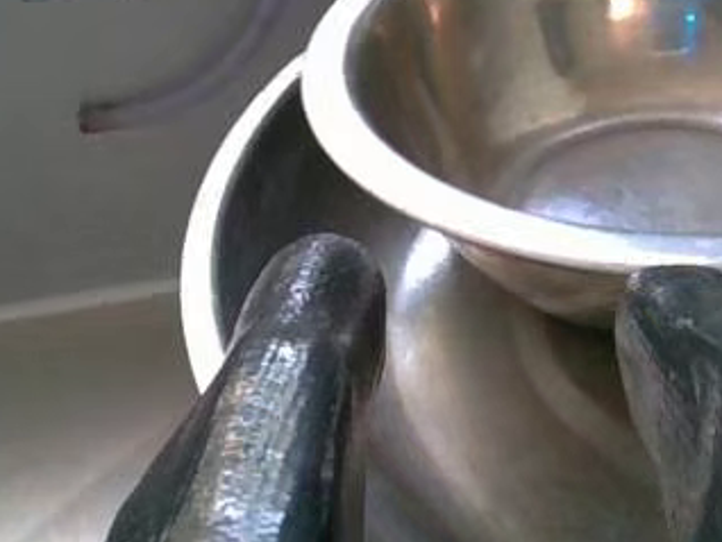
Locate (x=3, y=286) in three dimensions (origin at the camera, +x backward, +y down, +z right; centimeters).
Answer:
(-53.8, 0.9, -21.0)

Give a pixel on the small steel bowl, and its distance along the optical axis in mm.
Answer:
(714, 85), 188 mm

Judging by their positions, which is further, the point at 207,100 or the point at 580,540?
the point at 207,100

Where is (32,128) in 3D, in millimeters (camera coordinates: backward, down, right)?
(-464, -73, -167)

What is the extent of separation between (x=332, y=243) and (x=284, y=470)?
1.55 inches

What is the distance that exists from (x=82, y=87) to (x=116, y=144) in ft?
0.118

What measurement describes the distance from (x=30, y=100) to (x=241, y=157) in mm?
334

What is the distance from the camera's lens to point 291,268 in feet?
0.301

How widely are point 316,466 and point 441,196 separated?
7.2 cm

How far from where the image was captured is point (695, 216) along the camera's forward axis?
0.575 ft

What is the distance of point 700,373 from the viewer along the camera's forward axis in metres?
0.078

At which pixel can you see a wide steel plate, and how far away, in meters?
[473,495], 0.149 meters

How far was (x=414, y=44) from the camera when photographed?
176 mm

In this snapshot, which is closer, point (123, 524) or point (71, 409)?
point (123, 524)

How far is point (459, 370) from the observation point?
16.7cm

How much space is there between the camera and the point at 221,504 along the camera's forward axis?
0.061 meters

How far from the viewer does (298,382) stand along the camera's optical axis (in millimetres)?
70

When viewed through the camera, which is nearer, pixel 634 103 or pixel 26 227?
pixel 634 103

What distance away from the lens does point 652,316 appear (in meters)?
0.090
